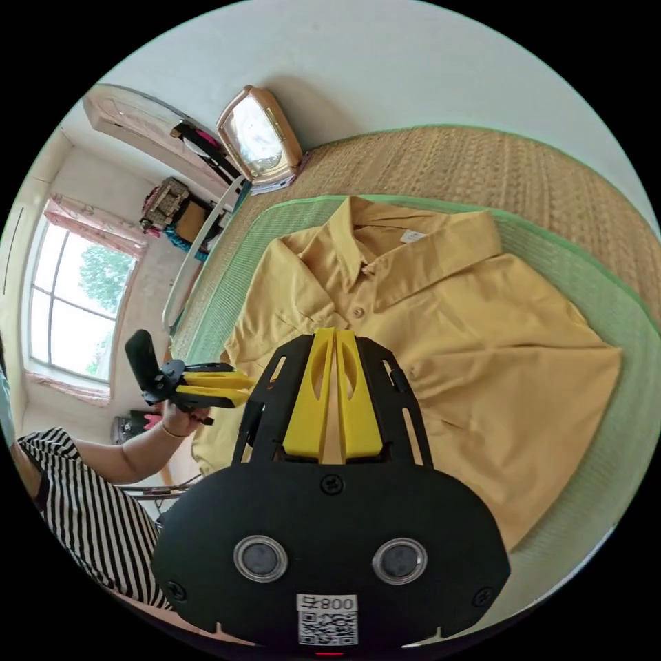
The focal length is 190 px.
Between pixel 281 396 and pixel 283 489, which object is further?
pixel 281 396

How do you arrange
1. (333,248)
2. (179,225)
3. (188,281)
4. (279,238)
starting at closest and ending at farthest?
(333,248), (279,238), (179,225), (188,281)

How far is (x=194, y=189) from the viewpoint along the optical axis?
3.830 feet

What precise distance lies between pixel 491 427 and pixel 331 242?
29.3cm

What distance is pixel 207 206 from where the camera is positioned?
1440mm

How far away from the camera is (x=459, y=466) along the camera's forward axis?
131 mm

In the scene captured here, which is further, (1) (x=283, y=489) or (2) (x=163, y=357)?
(2) (x=163, y=357)

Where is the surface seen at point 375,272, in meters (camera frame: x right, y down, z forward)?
(0.052, -0.070, 0.204)

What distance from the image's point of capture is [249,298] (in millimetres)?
362

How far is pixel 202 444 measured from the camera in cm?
35.9

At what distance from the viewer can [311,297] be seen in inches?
10.93

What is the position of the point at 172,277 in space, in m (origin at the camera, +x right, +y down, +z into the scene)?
(-2.034, -0.754, 1.953)

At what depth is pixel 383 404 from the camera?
0.07m

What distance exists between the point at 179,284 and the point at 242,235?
0.40m

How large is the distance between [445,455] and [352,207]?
33.1 cm

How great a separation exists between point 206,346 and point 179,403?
0.32 metres

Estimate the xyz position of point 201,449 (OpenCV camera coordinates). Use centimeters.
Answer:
(-30.2, 27.0, 35.0)

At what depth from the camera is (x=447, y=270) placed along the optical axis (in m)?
0.17

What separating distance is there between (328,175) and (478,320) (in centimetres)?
44.6

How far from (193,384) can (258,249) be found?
366 millimetres

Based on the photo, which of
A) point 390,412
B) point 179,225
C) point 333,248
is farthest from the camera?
point 179,225

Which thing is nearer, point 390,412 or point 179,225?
point 390,412

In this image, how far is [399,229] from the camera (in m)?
0.23
